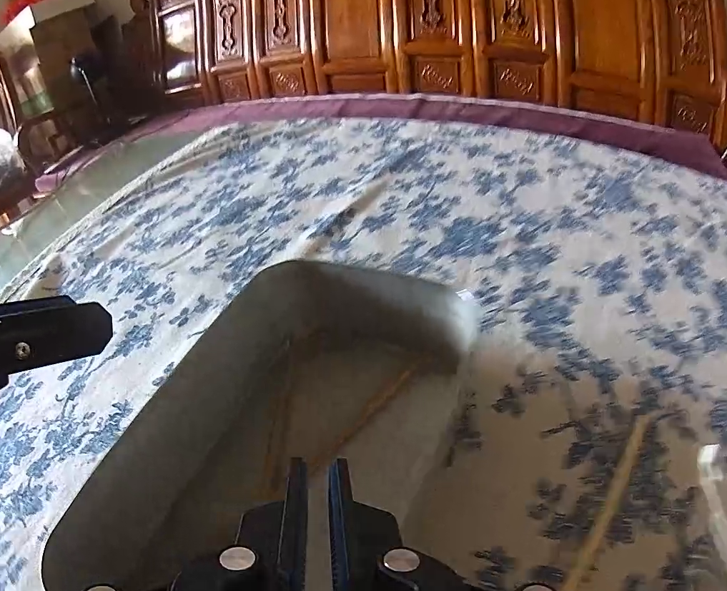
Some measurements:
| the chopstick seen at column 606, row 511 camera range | 161 millimetres |
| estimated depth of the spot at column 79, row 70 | 1252 millimetres |
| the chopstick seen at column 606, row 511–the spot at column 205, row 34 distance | 1708 millimetres |
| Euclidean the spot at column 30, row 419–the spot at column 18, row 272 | 301 millimetres |
